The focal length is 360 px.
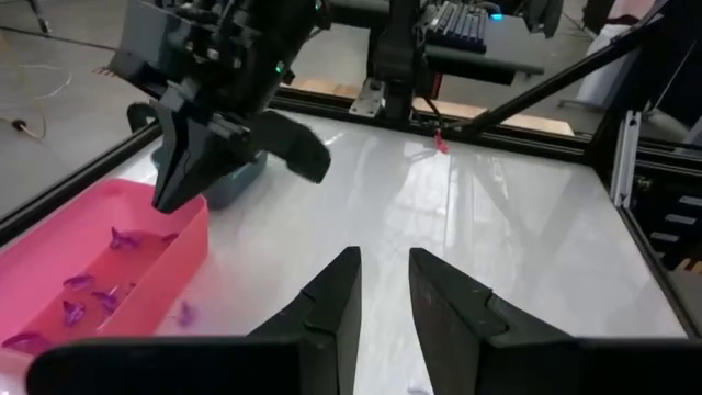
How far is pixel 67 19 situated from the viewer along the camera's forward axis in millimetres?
3733

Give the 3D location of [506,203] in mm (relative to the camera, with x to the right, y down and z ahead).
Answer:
(217, 4, 507)

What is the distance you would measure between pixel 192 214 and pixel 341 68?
2.99m

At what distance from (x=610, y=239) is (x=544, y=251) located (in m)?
0.11

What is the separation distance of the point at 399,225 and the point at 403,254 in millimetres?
48

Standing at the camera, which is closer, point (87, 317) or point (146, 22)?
point (146, 22)

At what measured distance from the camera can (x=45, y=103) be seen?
7.805 ft

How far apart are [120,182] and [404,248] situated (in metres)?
0.32

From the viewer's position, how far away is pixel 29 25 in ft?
11.44

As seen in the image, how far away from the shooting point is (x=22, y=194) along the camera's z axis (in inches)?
65.67

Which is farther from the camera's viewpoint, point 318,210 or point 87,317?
point 318,210

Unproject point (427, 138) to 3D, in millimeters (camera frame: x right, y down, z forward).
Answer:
(130, -111, 635)

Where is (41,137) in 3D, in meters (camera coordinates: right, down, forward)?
(-1.834, -0.370, 2.059)

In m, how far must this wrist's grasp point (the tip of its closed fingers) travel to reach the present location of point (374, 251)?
0.31

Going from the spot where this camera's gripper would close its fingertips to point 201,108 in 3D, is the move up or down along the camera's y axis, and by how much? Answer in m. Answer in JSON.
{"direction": "up", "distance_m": 0.085}

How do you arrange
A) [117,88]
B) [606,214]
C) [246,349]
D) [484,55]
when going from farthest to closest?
1. [117,88]
2. [484,55]
3. [606,214]
4. [246,349]

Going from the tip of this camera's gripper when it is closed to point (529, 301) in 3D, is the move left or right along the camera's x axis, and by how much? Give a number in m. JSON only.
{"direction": "right", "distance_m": 0.176}

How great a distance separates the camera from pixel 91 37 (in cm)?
341.8

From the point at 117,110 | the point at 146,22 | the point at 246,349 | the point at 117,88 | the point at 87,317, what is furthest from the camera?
the point at 117,88

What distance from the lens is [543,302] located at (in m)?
0.38

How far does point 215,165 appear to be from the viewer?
26.6 centimetres

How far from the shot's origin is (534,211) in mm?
498

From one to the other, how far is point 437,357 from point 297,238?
35.4 cm

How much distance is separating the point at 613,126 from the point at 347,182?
440mm

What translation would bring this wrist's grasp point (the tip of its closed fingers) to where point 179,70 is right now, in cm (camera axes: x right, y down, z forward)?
(-11.3, -9.6, 9.9)

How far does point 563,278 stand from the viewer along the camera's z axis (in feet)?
1.33

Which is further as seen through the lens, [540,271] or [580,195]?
[580,195]
